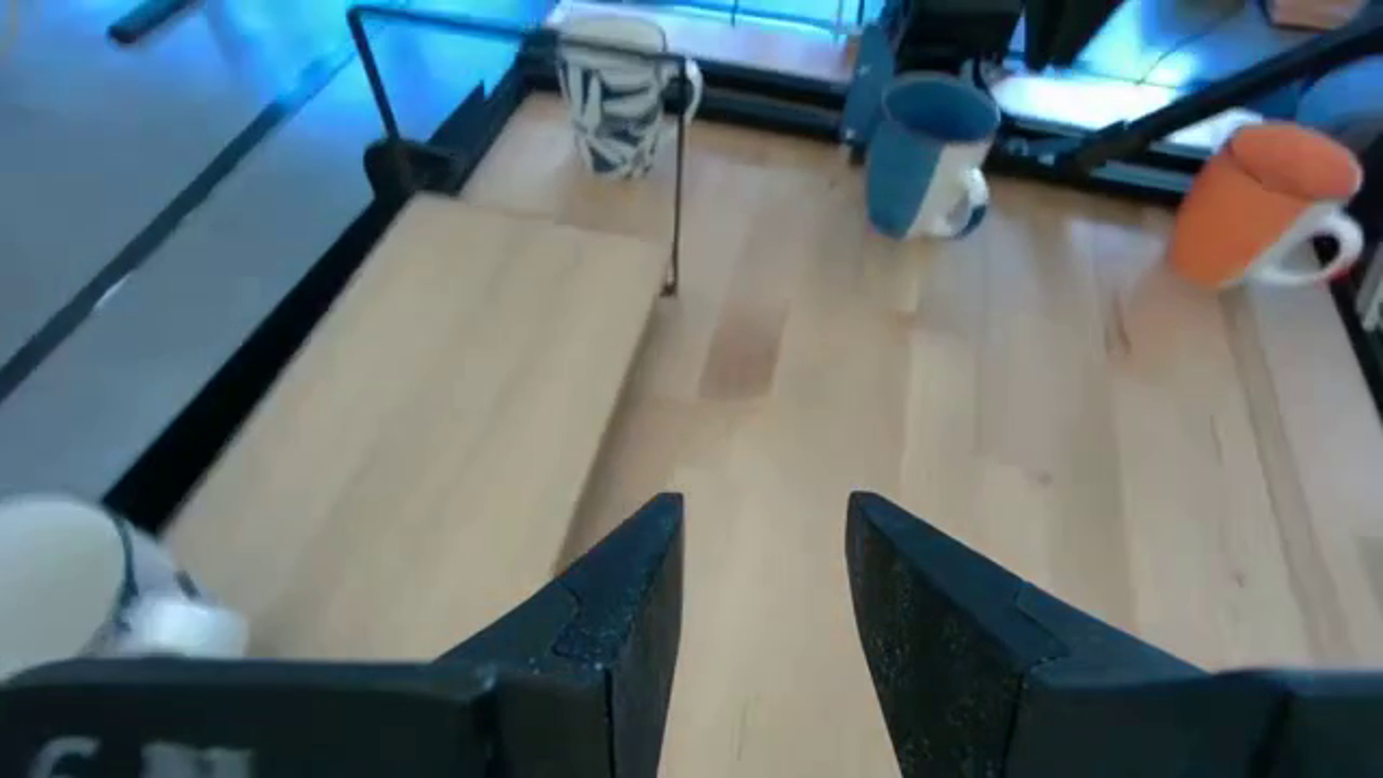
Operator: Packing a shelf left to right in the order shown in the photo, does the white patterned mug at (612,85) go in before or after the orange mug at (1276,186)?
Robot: before
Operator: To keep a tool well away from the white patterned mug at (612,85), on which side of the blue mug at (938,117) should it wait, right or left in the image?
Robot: right
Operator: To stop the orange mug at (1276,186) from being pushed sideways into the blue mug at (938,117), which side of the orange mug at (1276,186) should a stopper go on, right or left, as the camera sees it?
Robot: left
